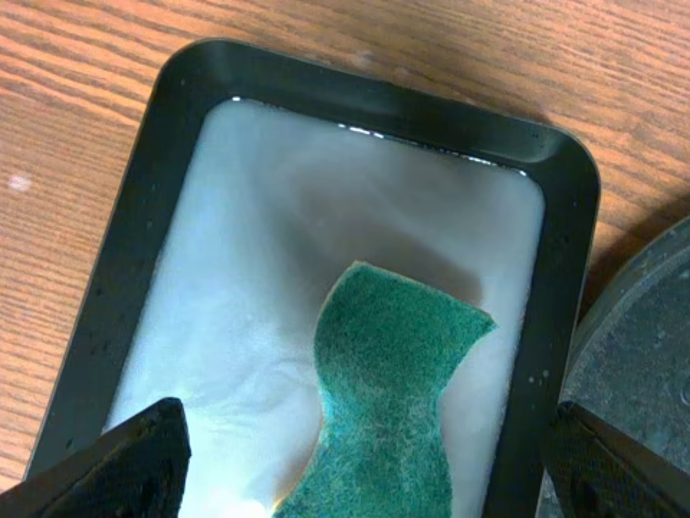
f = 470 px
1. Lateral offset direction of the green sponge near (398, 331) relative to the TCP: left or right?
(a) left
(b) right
b
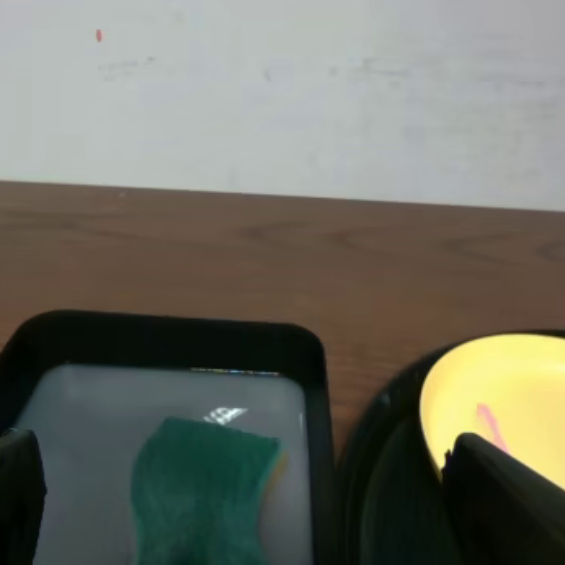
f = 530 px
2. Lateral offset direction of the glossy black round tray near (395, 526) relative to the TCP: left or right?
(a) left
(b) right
b
